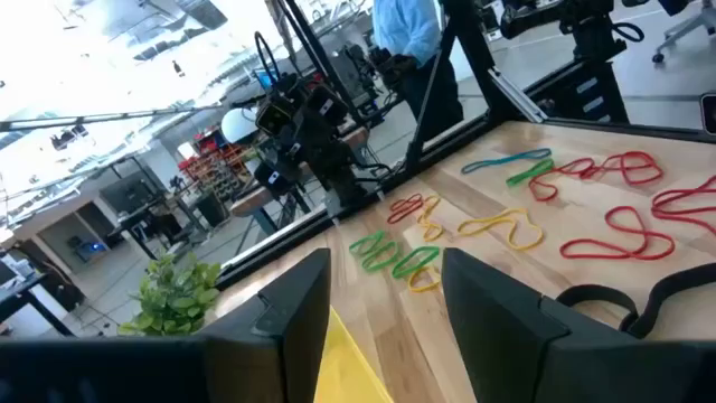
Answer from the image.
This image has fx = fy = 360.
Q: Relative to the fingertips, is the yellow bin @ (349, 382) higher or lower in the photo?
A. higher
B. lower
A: B
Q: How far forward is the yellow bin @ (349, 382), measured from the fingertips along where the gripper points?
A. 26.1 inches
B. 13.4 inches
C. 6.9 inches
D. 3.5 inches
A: C
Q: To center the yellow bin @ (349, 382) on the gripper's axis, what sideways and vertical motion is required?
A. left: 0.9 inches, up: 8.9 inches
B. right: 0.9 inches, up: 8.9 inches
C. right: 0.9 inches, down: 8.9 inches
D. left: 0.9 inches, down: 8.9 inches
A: D
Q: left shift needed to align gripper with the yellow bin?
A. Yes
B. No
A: A
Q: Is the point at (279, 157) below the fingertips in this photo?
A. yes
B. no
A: B
